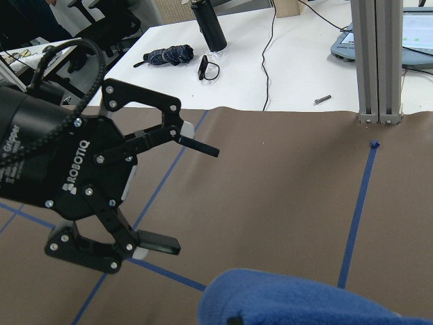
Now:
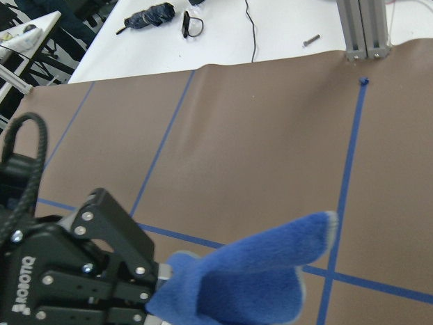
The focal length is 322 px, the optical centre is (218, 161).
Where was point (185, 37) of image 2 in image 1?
[200, 79]
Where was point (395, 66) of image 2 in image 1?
[406, 134]
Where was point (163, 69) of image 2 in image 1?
hidden
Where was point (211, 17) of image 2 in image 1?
[227, 65]
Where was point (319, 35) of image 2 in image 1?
[330, 96]
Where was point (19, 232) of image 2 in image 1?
moved
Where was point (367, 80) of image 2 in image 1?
[378, 143]
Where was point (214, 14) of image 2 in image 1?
[230, 62]
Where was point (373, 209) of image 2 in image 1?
[377, 273]
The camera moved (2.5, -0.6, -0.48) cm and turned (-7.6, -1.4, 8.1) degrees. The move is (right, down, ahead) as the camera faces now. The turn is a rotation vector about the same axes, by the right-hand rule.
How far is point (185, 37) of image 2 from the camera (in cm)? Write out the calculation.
In image 1: (200, 79)
Lens distortion: small
With the camera's turn undone = (200, 79) rotated by (7.6, 1.4, -8.1) degrees = (192, 35)
Parallax in x = 192 - 185 = 7 px, too small to triangulate
Depth ≈ 106.5 cm
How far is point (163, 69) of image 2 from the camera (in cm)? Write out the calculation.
In image 1: hidden, so can't triangulate
Depth ≈ 103.2 cm
